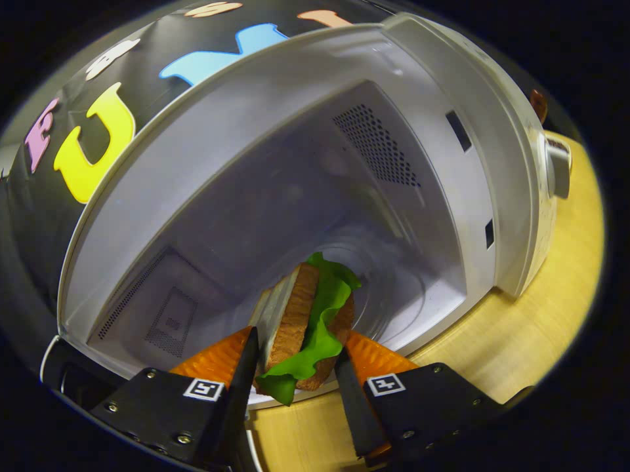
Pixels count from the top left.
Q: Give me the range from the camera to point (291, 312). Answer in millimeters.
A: approx. 97 mm
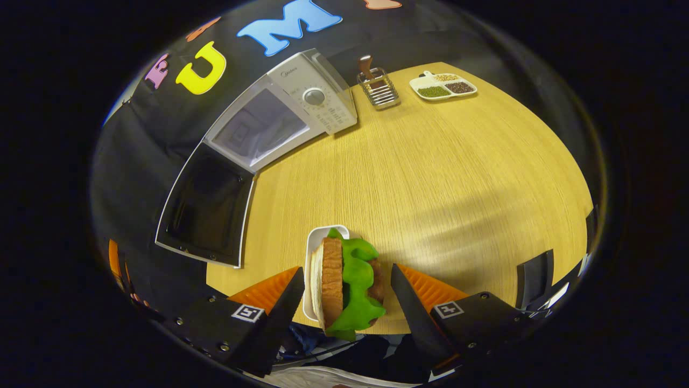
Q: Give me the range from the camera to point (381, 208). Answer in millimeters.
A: approx. 257 mm
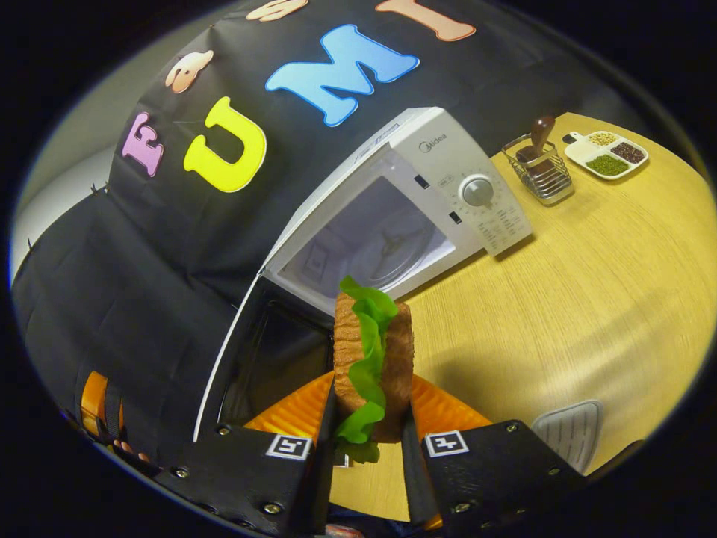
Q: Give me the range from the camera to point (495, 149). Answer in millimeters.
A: approx. 492 mm
